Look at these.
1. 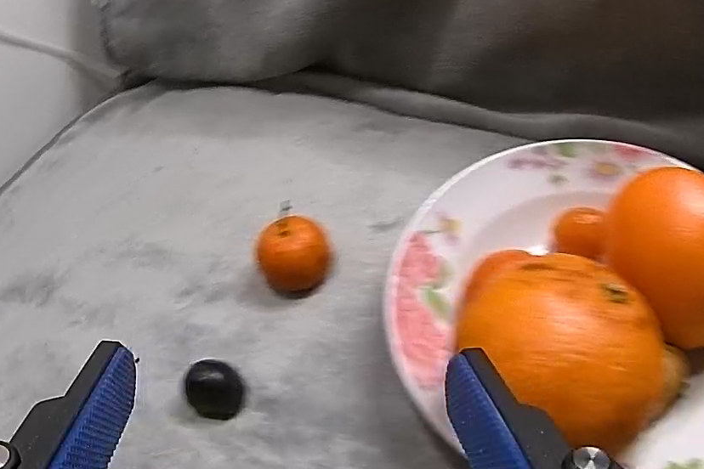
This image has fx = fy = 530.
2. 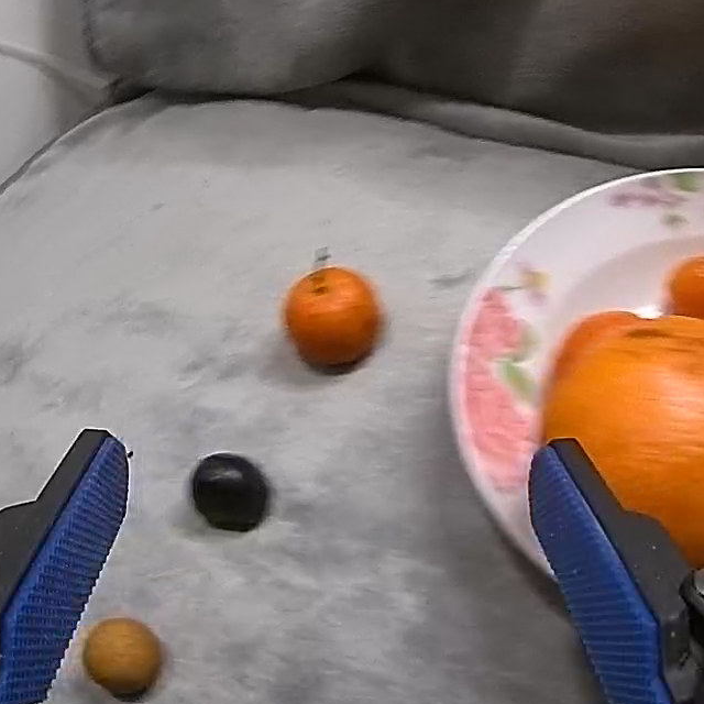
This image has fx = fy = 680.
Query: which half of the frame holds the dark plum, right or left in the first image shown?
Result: left
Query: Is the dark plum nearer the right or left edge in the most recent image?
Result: left
